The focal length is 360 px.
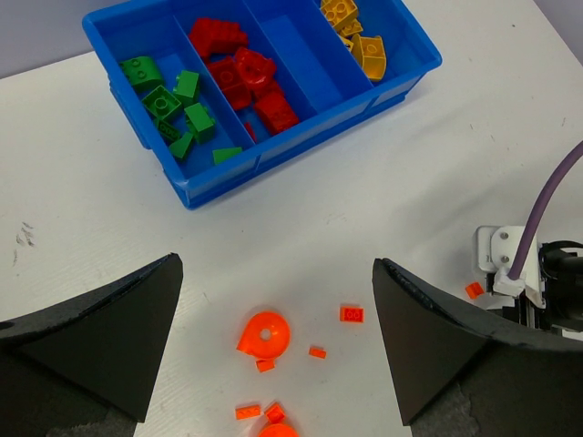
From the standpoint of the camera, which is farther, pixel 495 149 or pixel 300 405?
pixel 495 149

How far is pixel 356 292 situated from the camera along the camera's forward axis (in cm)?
41.4

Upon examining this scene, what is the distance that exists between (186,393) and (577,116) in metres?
0.704

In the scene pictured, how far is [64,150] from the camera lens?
0.380 metres

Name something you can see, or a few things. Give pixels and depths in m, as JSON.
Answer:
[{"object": "blue tray", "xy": [301, 59], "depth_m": 0.475}]

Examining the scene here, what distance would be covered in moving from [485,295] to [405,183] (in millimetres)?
175

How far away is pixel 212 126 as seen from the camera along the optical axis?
1.272 ft

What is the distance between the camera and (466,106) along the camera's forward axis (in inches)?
20.77

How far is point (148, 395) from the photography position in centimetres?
11.8

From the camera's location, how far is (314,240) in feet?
1.375

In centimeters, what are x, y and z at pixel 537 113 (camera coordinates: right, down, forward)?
(39.2, -17.0, 55.8)

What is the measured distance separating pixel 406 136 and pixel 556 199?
9.88 inches

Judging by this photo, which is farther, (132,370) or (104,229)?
(104,229)

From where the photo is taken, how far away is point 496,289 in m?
0.284

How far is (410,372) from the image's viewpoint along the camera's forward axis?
10.5 centimetres

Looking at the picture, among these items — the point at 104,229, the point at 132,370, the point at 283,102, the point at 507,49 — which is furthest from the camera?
the point at 507,49

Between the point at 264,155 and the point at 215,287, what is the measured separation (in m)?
0.149

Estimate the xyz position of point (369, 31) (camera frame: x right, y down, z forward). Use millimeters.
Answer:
(109, -261, 487)
